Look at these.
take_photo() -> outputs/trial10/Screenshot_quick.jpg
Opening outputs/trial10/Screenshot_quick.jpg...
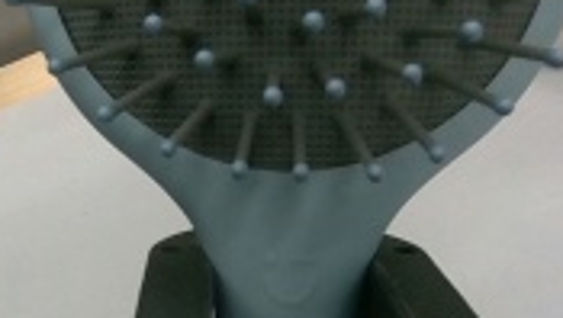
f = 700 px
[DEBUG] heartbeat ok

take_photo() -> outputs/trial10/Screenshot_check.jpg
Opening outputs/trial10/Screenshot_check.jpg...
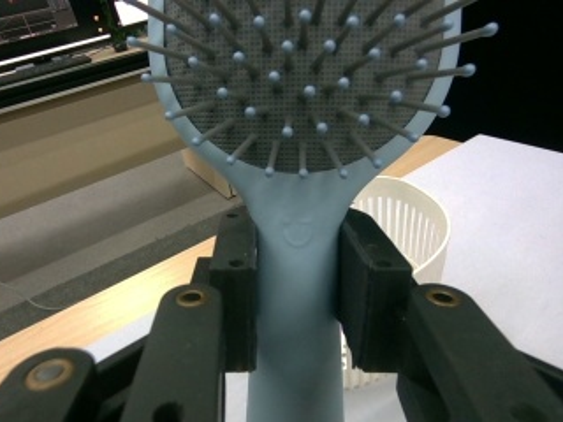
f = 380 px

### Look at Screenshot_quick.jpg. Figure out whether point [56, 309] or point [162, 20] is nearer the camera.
point [162, 20]

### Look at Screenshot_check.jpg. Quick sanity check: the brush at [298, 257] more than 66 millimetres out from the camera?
yes

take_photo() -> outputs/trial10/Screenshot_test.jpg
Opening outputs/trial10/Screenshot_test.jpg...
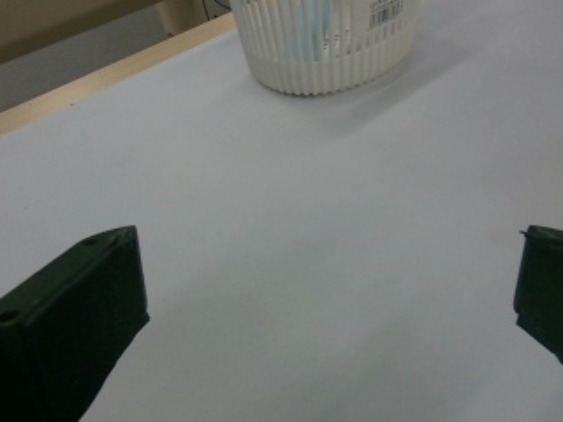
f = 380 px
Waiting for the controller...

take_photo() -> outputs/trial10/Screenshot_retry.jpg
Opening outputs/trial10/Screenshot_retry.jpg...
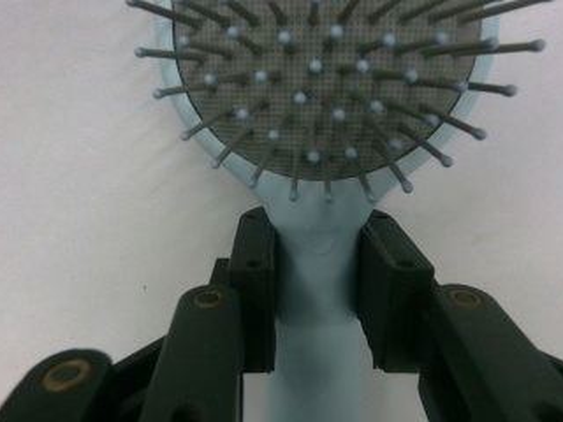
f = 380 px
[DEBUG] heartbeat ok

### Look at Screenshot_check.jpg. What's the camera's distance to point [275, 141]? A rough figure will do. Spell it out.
eighty-four millimetres

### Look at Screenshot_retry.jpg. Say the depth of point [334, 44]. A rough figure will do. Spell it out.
seventy-one millimetres

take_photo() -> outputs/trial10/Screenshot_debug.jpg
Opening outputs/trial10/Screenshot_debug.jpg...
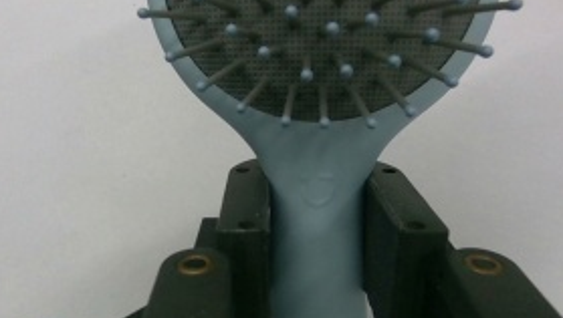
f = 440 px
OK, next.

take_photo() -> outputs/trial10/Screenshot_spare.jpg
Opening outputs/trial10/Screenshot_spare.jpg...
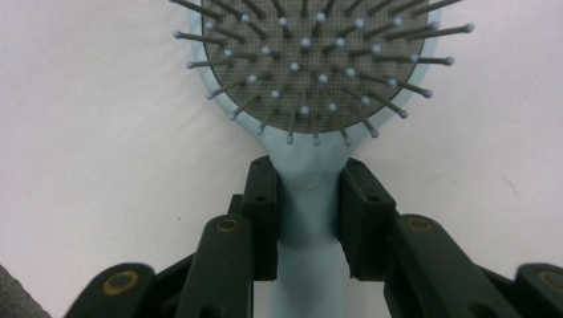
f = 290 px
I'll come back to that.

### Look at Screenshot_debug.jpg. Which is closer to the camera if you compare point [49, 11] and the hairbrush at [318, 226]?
the hairbrush at [318, 226]

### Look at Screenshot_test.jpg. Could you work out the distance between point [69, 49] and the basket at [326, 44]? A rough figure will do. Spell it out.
two thousand four hundred forty-five millimetres

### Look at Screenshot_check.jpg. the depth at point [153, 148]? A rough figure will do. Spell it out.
one thousand six hundred twenty-three millimetres

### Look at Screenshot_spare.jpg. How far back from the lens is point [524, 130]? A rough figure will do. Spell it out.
one hundred four millimetres

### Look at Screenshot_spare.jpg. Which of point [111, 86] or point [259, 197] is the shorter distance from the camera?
point [259, 197]

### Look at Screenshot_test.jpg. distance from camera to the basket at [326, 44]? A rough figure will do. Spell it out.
two hundred sixty-nine millimetres

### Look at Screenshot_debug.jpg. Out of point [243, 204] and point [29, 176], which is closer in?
point [243, 204]

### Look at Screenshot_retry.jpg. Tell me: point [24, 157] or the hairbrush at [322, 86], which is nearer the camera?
the hairbrush at [322, 86]

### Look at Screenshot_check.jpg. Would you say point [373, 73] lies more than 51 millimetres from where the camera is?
yes

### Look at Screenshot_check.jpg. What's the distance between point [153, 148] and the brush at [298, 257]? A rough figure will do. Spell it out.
one thousand six hundred fifty-four millimetres

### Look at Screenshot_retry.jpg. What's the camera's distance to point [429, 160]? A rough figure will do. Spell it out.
one hundred four millimetres

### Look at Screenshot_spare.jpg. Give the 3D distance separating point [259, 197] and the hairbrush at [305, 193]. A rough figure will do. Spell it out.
seventeen millimetres

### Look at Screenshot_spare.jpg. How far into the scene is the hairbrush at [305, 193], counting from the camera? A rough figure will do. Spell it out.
eighty-five millimetres

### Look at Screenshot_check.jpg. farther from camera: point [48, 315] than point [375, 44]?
yes

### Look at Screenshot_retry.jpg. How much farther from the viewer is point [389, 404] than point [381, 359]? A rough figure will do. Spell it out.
forty-seven millimetres

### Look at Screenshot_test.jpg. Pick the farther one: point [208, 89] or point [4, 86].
point [4, 86]

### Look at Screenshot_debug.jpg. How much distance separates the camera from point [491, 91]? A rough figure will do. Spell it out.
one hundred ninety-eight millimetres

